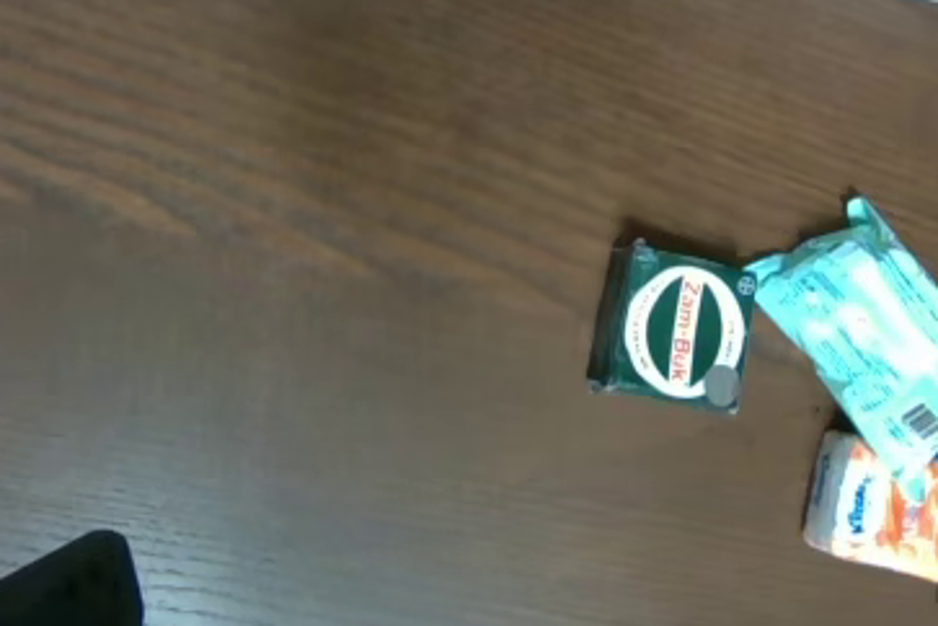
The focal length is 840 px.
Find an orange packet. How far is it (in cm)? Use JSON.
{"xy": [885, 531], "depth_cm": 38.0}
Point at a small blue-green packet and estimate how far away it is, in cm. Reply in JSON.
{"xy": [916, 376], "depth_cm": 37.4}
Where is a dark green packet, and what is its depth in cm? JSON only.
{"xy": [673, 319], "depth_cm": 35.8}
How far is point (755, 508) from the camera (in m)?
0.39
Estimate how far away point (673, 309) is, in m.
0.36
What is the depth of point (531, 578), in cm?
36.0
